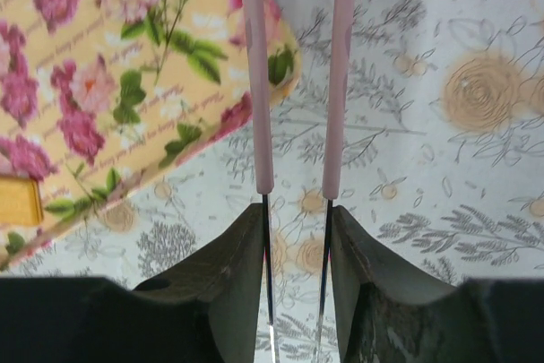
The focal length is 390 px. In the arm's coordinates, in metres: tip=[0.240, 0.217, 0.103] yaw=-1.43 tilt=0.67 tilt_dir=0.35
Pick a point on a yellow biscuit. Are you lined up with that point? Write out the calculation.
Yellow biscuit: pixel (1, 197)
Where the gripper would land if lowered vertically: (325, 162)
Gap right in the image: about -0.229 m
Gap up in the image: about -0.028 m
Image right, in the arm's axes = (cos(yaw), sin(yaw)) = (cos(-1.43), sin(-1.43)) = (0.140, -0.990)
Image up, in the arm's axes = (-sin(yaw), cos(yaw)) = (0.990, 0.140)
Move = gap right * image right + gap up * image up = -0.229 * (0.140, -0.990) + (-0.028) * (0.990, 0.140) = (-0.060, 0.223) m
Goal = tip + move = (0.240, 0.217) + (-0.060, 0.223) = (0.180, 0.440) m
Length of the move = sqrt((-0.060)^2 + 0.223^2) = 0.231 m
Lined up (within 0.02 m)? 0.231 >= 0.02, so no
